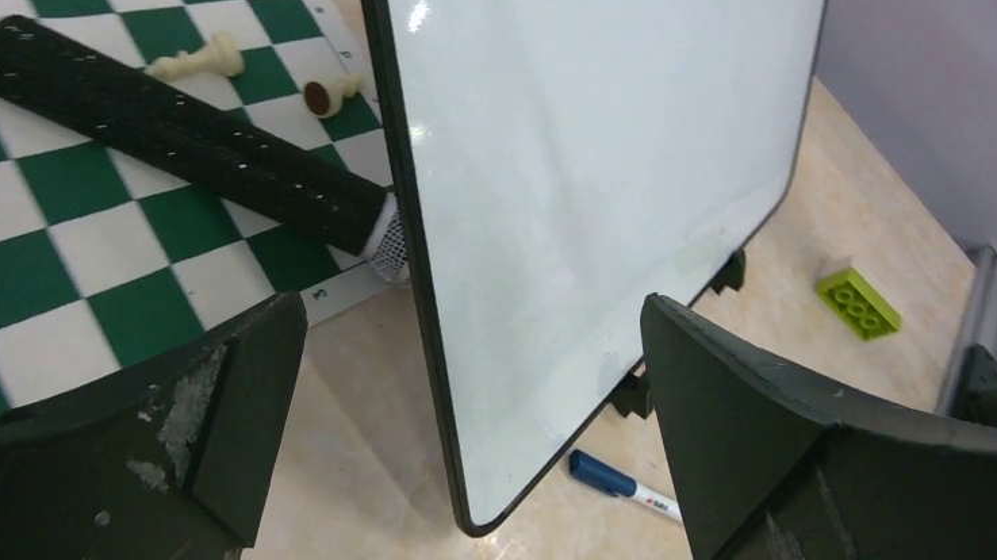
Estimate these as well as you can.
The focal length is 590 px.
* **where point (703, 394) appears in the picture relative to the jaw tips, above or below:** below
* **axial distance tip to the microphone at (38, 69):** 0.139 metres
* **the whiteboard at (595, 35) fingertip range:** 0.124 metres
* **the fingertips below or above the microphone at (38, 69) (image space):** below
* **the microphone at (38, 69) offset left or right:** 0.191 metres to the left
